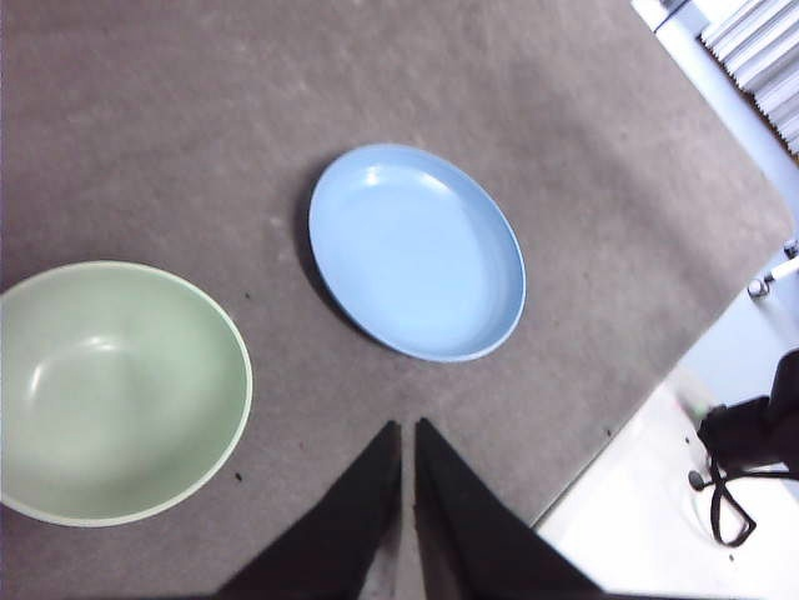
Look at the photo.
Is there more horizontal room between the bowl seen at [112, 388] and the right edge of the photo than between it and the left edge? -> yes
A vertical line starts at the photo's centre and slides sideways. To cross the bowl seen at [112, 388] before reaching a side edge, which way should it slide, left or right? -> left
